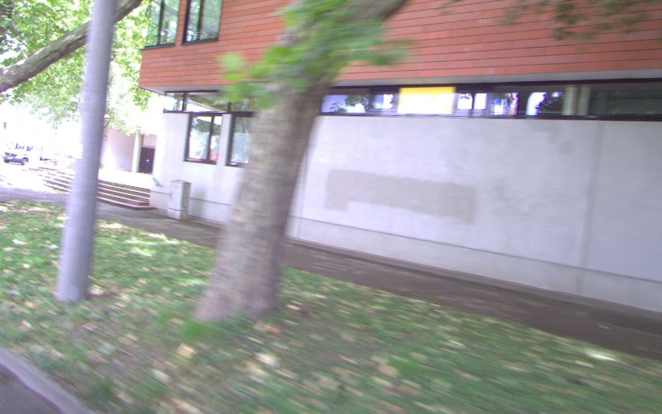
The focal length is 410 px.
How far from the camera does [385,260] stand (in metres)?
9.29

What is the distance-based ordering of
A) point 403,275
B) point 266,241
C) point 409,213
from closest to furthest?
1. point 266,241
2. point 403,275
3. point 409,213

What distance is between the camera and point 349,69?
81.9 inches

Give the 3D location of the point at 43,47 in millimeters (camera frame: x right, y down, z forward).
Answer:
(-6956, -3706, 9963)

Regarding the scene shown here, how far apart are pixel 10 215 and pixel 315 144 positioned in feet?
26.7

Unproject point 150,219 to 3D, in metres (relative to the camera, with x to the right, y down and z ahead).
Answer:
(-5.17, 0.34, 11.83)

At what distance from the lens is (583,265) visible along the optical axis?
7.50 m

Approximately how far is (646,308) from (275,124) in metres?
7.32

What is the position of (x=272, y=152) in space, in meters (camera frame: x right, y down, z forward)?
(-0.47, -0.42, 3.29)

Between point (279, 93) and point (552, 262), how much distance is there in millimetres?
6766

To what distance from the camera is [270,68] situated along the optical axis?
2.62 m

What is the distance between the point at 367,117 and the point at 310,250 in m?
3.42

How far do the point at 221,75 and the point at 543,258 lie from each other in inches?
293

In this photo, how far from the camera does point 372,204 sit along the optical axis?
984cm

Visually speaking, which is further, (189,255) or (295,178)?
(189,255)

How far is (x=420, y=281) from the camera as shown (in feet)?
24.6

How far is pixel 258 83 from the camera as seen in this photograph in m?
2.58

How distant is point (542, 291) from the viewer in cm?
769

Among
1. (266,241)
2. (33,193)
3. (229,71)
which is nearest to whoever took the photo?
(229,71)

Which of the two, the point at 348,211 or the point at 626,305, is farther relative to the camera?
the point at 348,211

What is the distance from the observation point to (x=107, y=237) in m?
7.47

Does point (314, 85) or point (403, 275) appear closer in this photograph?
point (314, 85)

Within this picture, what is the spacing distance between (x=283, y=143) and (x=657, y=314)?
7.19 m
